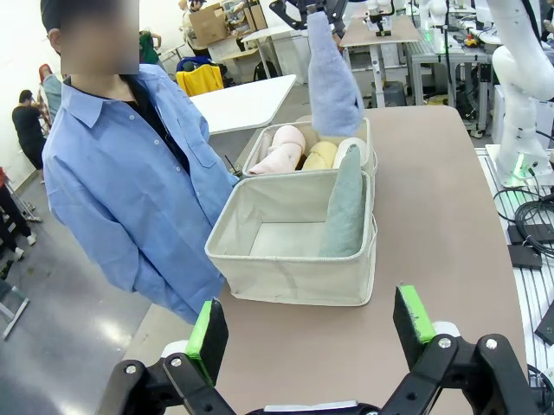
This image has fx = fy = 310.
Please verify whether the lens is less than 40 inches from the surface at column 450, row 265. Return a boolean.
true
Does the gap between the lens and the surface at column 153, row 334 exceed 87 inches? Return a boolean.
false
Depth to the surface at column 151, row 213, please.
25.9 inches, roughly.
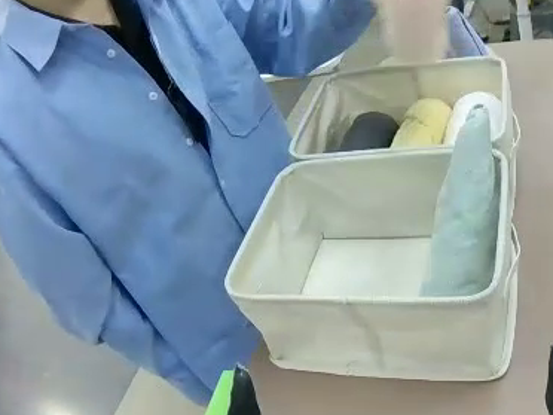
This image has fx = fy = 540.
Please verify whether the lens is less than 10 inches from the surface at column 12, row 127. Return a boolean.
false
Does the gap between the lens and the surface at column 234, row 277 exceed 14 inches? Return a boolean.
true
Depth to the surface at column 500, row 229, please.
18.8 inches, roughly.
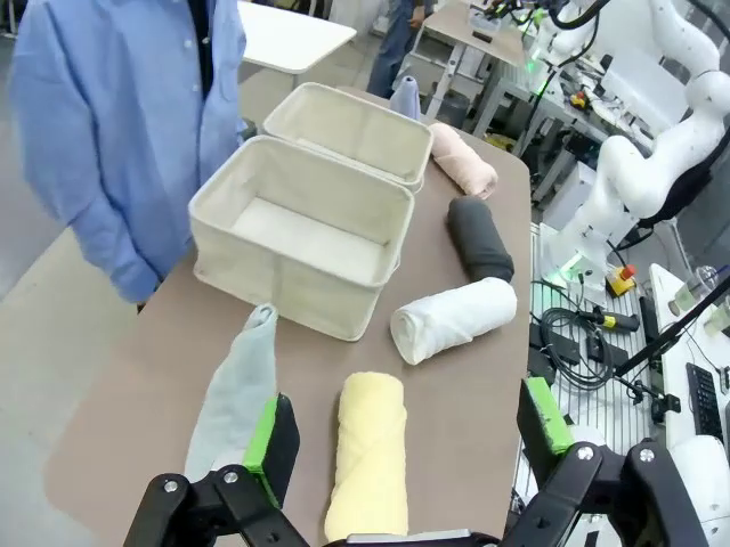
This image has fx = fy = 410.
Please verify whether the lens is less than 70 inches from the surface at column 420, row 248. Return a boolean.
true
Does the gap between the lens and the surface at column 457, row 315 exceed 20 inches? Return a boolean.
true
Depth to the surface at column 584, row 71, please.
103.2 inches, roughly.
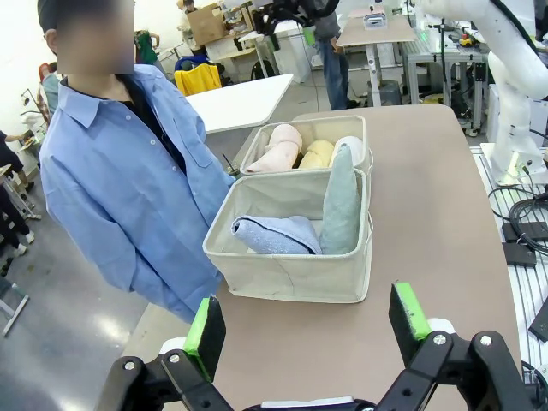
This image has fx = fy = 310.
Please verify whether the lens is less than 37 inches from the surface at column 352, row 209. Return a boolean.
true
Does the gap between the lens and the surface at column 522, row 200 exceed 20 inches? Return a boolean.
true
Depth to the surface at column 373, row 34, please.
82.4 inches, roughly.
